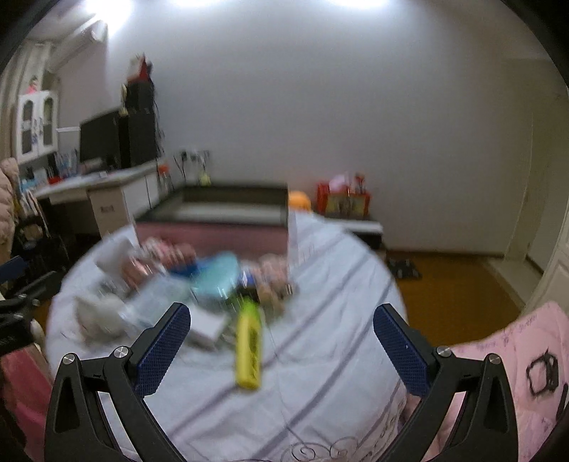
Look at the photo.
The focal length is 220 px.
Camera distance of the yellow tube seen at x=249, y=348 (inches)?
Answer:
7in
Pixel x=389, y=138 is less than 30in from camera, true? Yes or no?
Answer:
no
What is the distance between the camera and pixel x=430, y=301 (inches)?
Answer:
48in
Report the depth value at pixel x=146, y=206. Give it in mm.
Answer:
1183mm
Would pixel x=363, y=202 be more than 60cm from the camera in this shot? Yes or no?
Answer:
yes
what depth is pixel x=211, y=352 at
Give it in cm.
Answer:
19cm
